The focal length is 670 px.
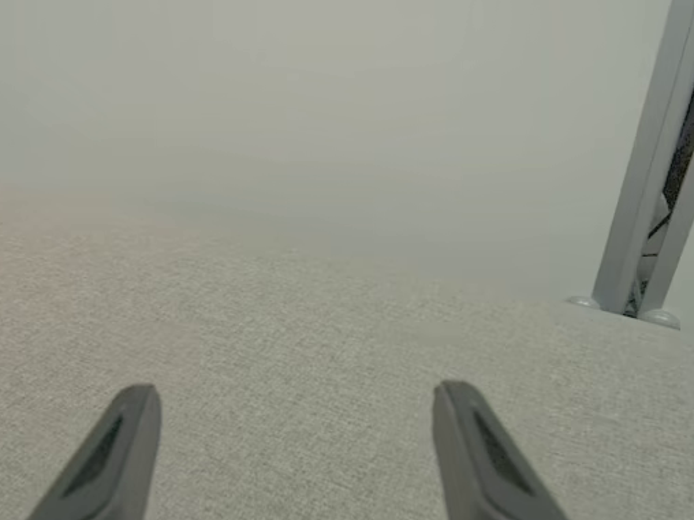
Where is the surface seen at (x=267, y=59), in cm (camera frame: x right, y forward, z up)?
(-6.9, 57.6, 17.1)

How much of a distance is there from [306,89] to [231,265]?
0.266 meters

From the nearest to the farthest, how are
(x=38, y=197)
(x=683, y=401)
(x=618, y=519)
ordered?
(x=618, y=519) → (x=683, y=401) → (x=38, y=197)

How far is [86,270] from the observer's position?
1.106ft

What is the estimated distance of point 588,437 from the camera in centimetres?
26.0

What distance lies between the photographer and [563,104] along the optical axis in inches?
19.70

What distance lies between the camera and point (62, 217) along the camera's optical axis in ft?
1.293

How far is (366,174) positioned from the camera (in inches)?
22.68

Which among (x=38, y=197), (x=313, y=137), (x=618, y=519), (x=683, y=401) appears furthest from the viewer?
(x=313, y=137)

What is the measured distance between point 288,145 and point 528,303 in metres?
0.315

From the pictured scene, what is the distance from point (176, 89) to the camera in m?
0.619

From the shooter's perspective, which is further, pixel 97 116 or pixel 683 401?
pixel 97 116

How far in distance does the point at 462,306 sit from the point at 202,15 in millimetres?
388

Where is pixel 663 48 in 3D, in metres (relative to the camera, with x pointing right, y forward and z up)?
(0.208, 0.468, 0.140)

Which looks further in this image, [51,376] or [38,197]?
[38,197]

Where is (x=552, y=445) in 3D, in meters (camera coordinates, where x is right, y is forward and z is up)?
(0.075, 0.253, -0.069)

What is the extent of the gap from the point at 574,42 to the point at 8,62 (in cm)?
55.4

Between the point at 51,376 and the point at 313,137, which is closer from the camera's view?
the point at 51,376

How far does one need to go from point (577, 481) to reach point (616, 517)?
17mm

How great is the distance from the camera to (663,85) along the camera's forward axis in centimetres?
47.4

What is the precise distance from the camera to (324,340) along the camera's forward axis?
29.8cm

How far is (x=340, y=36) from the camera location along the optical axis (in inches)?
21.45

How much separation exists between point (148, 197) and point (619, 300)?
1.470 ft
